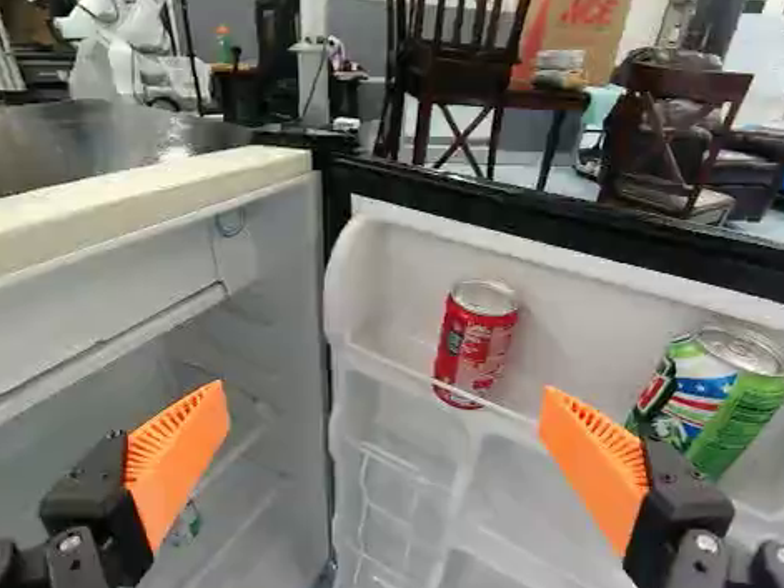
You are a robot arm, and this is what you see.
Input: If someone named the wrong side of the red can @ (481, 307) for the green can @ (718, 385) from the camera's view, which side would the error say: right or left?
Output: left
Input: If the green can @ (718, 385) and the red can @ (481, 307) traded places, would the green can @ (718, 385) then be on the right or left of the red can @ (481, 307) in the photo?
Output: left
